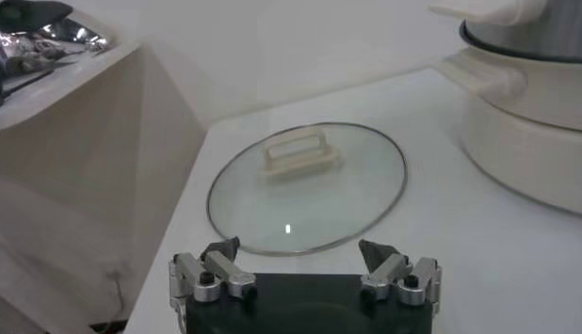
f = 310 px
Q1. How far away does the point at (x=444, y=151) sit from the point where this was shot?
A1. 41.3 cm

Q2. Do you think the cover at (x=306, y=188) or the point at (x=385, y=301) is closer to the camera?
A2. The point at (x=385, y=301)

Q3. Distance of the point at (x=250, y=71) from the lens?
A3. 62.7 cm

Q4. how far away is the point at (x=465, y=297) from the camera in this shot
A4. 26.2 cm

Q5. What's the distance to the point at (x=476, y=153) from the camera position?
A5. 36.5 cm

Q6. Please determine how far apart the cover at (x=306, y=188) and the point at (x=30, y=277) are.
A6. 96.5 cm

